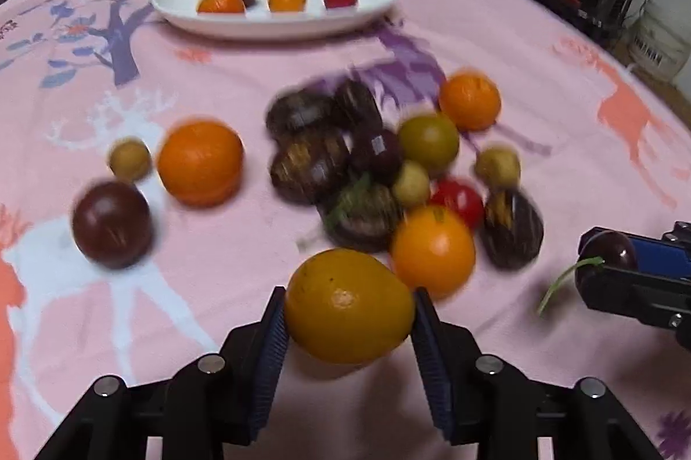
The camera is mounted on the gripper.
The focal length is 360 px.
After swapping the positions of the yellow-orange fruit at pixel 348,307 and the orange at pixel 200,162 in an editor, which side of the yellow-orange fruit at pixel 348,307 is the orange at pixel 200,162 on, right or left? right
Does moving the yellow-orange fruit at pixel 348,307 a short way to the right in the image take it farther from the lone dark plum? yes
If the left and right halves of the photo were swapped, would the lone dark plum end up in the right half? yes
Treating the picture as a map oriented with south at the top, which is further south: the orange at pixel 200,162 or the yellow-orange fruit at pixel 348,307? the orange
